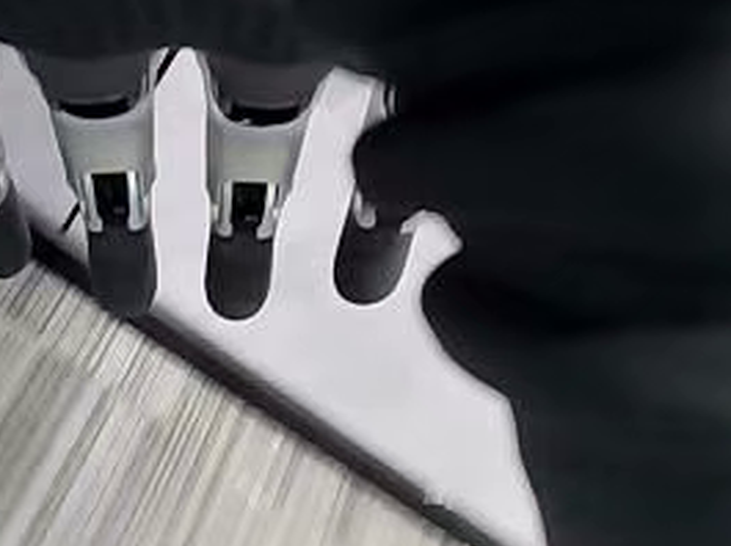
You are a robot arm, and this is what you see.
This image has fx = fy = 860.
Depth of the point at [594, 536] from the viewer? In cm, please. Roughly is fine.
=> Its depth is about 8 centimeters.
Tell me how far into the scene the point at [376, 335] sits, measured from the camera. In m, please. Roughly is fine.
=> 0.72 meters, roughly.
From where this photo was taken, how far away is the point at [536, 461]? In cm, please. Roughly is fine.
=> The depth is 8 centimeters.
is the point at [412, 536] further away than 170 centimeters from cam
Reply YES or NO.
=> NO
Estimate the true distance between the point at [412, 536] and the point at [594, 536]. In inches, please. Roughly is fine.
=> About 32 inches apart.
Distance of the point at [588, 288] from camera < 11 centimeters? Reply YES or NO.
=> YES
